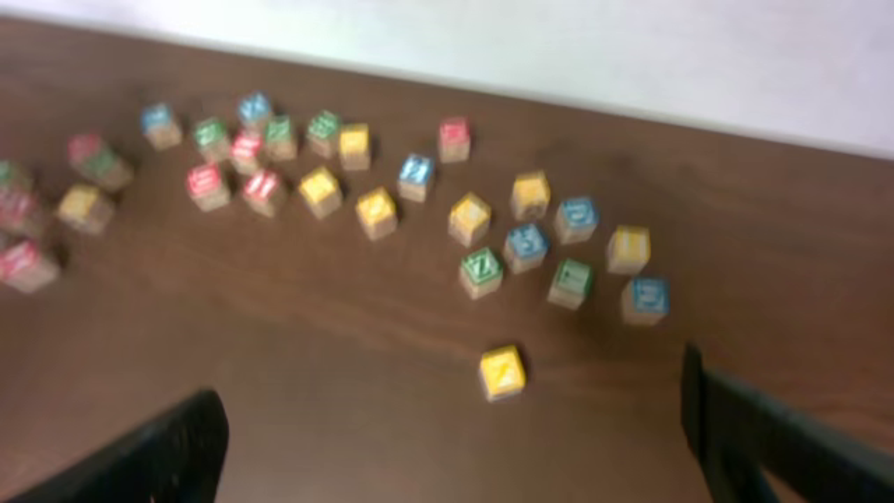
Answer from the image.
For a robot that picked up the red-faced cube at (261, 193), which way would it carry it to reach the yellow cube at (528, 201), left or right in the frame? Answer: right
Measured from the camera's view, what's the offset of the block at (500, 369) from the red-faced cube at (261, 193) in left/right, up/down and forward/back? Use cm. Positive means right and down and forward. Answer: 23.7, 15.9, -9.0
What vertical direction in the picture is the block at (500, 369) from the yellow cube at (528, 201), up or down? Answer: down
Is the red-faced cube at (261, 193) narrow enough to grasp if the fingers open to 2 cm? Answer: no
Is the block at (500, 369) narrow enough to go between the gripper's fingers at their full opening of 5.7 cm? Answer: yes
